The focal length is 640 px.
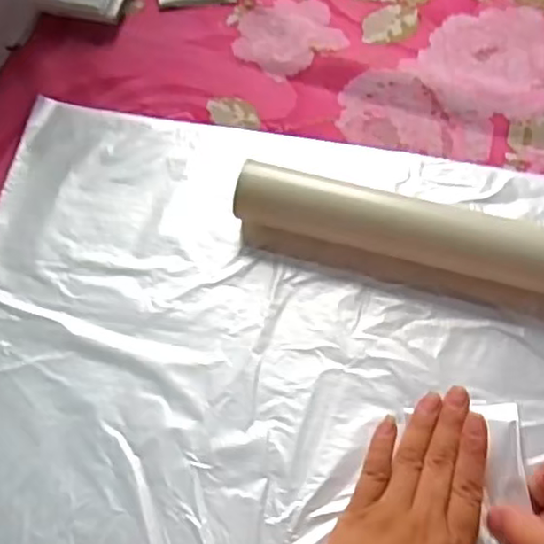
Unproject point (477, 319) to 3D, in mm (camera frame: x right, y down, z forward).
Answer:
(126, 29, 389)

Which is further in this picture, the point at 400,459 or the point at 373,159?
the point at 373,159

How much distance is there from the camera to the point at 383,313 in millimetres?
395

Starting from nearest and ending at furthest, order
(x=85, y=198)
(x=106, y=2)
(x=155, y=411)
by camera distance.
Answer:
(x=155, y=411)
(x=85, y=198)
(x=106, y=2)

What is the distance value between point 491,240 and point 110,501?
272mm

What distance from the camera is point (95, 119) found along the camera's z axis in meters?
0.468

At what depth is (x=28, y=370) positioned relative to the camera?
0.396m

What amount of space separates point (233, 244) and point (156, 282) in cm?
5.5

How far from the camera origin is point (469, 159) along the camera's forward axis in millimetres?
441

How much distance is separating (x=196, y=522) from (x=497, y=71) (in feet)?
1.216

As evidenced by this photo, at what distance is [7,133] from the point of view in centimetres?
46.9

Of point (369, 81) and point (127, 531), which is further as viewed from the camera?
point (369, 81)

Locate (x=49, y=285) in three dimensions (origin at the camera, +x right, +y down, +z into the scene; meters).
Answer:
(-0.142, 0.009, 0.418)

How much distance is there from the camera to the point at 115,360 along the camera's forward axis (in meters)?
0.393

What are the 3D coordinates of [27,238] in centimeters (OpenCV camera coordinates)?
(-16.2, -2.2, 43.3)

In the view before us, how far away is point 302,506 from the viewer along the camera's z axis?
0.350m

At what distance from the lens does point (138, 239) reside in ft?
1.405

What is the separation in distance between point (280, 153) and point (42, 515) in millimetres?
267

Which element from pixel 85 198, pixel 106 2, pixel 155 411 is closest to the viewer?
pixel 155 411

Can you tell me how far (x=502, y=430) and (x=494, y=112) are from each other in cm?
22.8

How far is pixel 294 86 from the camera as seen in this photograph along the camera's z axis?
475 mm

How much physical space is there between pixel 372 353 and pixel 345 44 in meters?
0.246

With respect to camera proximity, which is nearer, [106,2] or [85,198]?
[85,198]
